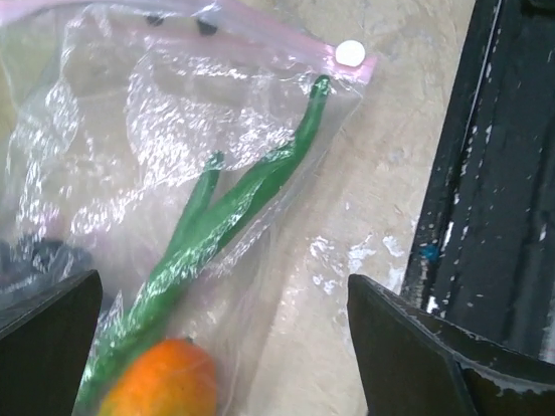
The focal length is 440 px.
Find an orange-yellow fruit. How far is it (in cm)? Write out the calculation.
Position in the image: (157, 415)
Edge pixels: (108, 394), (216, 394)
Span in the image = 216 - 108 = 108 px
Physical span ~ 5.4 cm
Distance = focal length * physical span / span in the image = 440 * 5.4 / 108 = 22.0 cm
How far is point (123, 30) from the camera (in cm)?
22.0
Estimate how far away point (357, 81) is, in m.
0.243
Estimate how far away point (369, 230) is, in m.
0.265
